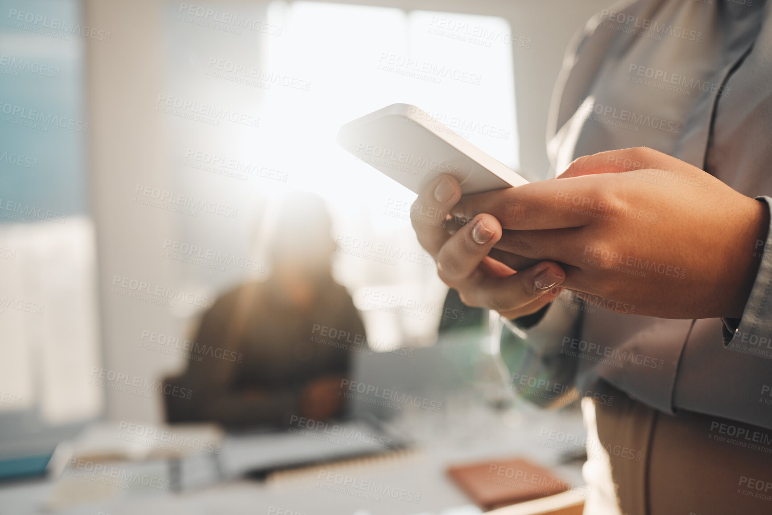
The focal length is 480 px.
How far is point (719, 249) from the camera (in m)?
0.27
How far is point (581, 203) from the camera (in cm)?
27.9
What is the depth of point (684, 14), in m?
0.37
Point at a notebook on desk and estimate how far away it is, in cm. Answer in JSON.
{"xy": [303, 448], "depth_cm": 70.5}
